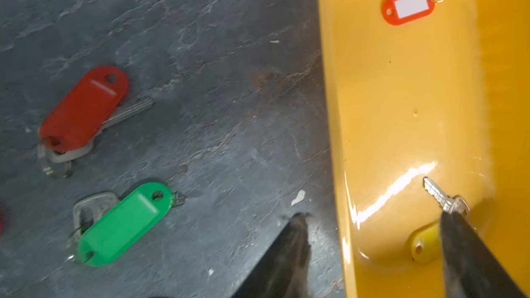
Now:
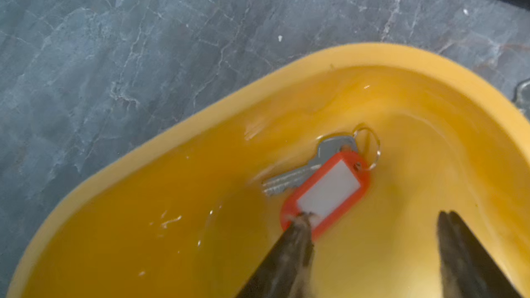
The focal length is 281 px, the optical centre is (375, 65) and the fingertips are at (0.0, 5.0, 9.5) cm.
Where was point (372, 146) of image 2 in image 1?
out of view
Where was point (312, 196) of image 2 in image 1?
[402, 3]
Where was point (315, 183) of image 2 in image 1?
out of view
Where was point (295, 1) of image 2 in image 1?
out of view
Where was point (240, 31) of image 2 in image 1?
out of view
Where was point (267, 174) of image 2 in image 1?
out of view
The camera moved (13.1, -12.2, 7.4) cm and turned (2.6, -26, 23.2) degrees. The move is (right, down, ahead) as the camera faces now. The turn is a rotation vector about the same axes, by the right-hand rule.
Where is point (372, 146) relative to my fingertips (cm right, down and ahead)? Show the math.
Same point in image 1: out of view, so can't triangulate
Depth by eye ≈ 13.2 cm
Right of the camera ≈ -0.1 cm
Down from the camera ≈ 3.6 cm
Offset = (right, down, depth) - fingertips = (-0.1, 3.6, 13.2) - (0.0, 5.0, 9.5) = (-0.1, -1.4, 3.7) cm
Between the fingers? no
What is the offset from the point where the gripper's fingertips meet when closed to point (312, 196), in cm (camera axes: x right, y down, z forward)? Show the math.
Same point in image 1: (402, 3)
Lens distortion: small
Corrected for the turn = (402, 3) rotated by (-2.6, 26, -23.2) degrees = (512, -26)
Parallax in y = -26 - 196 = -222 px
Pixels from centre = -26 - 65 = -91 px
Depth = (focal length · move down - pixels from centre · move ahead) / parallax = (281 · (-12.2) - (-91) · 7.4) / (-222) = (-3428.2 - (-673.4)) / (-222) = -2754.8 / (-222) = 12.4 cm
Right of the camera ≈ -2.8 cm
Down from the camera ≈ 5.4 cm
Offset = (right, down, depth) - fingertips = (-2.8, 5.4, 12.4) - (0.0, 5.0, 9.5) = (-2.8, 0.4, 2.9) cm
Between the fingers? no
